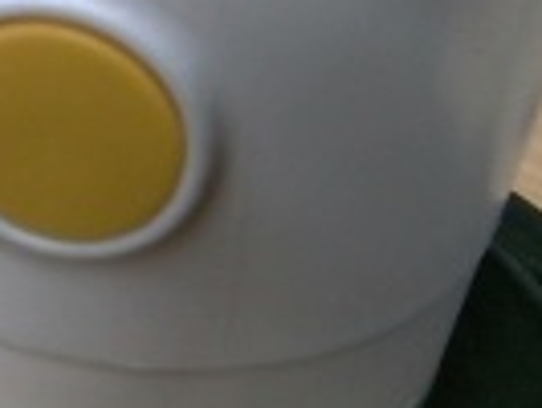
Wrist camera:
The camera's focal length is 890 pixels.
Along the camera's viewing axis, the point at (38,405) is 52 mm out.
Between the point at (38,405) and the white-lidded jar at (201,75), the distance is 25 mm.
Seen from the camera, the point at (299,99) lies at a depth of 41 mm.
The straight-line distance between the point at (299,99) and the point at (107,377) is 20 mm.
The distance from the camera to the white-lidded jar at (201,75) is 39 mm.
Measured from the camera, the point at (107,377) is 51 mm away.
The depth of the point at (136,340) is 49 mm.
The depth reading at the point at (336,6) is 38 mm.
